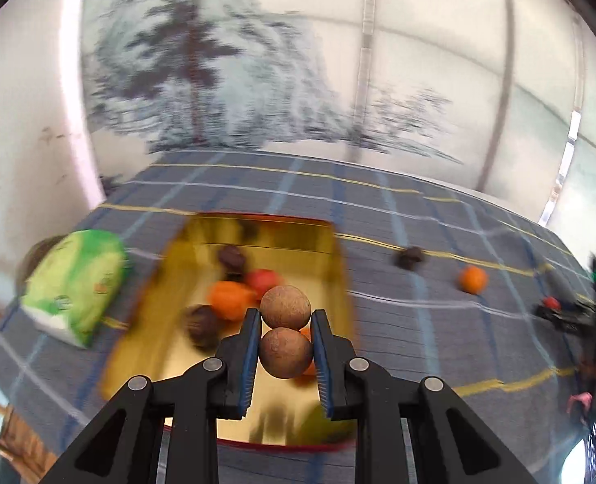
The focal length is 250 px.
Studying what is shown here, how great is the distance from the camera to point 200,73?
576mm

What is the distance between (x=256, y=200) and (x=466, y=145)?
28.25 inches

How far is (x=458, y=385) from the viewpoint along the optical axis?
0.17 m

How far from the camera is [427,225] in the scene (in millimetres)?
408

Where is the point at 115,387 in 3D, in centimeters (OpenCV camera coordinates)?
(-13.1, 10.4, 12.2)

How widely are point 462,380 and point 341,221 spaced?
0.28 meters

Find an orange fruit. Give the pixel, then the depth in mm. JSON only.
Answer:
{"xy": [473, 280], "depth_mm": 267}

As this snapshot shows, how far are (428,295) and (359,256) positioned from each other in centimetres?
10.3

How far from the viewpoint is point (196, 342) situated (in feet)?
0.61

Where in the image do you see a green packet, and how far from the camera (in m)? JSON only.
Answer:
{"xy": [76, 282], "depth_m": 0.175}

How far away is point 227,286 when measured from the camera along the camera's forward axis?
220 mm

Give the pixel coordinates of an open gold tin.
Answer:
(329, 261)

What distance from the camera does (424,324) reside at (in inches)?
9.32

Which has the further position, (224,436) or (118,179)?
(118,179)

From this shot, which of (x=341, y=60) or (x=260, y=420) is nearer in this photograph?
(x=260, y=420)

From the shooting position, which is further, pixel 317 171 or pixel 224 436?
pixel 317 171

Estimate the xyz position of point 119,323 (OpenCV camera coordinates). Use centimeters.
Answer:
(-18.3, 8.3, 20.0)

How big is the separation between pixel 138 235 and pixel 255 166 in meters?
0.32

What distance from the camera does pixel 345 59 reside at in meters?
0.57

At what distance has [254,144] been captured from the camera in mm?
731

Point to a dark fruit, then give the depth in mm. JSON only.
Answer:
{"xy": [409, 257], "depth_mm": 300}
